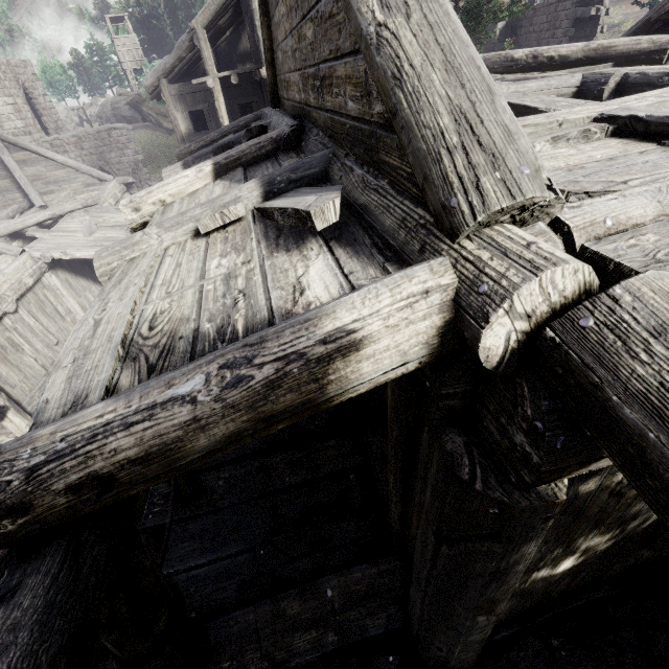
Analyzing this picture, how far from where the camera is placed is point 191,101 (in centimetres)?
1620

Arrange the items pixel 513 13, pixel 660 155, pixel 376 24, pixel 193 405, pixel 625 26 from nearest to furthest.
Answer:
pixel 193 405, pixel 376 24, pixel 660 155, pixel 513 13, pixel 625 26

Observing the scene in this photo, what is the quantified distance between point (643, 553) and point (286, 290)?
3.25m

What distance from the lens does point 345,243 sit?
2008 mm

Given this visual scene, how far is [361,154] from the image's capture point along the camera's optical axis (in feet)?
7.88

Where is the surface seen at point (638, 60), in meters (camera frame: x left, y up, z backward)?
(-5.86, 5.30, -6.46)

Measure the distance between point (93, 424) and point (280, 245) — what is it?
1.48 metres

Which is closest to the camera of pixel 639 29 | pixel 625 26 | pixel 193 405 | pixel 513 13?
pixel 193 405

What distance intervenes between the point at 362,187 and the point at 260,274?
89 centimetres

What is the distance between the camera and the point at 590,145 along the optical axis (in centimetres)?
277

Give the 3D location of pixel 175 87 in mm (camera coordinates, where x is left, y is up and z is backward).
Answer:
(7472, 11588, -15680)

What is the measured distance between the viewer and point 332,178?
2791mm

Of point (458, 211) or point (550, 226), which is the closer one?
point (458, 211)

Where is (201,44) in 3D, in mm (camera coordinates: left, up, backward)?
(5273, 11477, -13234)

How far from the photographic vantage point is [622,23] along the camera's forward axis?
3238cm

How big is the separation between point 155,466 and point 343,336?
0.90 m

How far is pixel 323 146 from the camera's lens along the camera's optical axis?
3277 mm

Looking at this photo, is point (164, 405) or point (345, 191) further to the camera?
point (345, 191)

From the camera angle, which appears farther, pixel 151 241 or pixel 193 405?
pixel 151 241

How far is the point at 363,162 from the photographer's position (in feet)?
7.88

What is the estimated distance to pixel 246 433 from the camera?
133 centimetres

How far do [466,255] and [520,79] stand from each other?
291 inches

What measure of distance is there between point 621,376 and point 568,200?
5.03 ft
